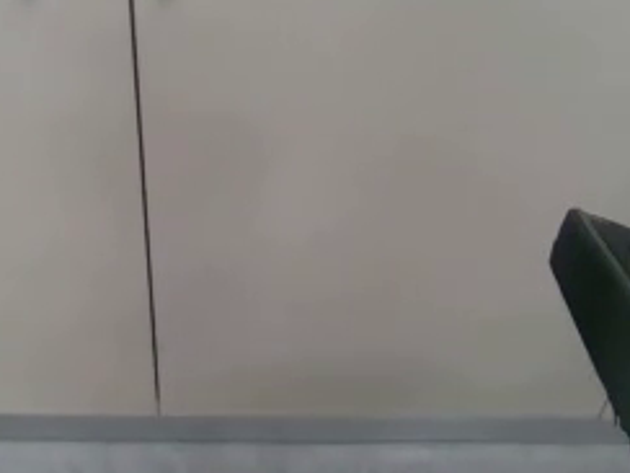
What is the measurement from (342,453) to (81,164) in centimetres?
46.8

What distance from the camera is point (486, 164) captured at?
60.5 centimetres

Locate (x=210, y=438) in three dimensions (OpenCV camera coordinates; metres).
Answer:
(-0.114, 0.217, 0.881)

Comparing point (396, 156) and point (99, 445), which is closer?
point (396, 156)

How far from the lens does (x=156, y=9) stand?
1.642 ft

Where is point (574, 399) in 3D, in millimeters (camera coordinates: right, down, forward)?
(231, 150, 795)

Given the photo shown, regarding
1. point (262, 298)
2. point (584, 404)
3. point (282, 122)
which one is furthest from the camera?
point (584, 404)

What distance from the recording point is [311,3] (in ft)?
1.68

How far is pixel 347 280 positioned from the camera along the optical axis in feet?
2.19

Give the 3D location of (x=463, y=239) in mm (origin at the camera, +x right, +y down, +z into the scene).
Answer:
(107, 3, 649)

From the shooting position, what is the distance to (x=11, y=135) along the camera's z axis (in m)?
0.55

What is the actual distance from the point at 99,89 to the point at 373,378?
366 mm

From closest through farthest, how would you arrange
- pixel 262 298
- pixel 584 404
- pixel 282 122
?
pixel 282 122 → pixel 262 298 → pixel 584 404

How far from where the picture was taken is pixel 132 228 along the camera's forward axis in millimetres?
611

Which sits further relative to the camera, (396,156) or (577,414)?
(577,414)

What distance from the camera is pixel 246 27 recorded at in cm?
51.7

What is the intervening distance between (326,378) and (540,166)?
265 millimetres

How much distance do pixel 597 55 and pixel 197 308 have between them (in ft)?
1.11

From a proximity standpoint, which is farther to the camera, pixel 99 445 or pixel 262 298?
pixel 99 445

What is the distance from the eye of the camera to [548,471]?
902mm

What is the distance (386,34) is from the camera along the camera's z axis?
20.90 inches

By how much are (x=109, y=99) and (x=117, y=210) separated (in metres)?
0.09

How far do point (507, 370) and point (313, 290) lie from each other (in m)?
0.20
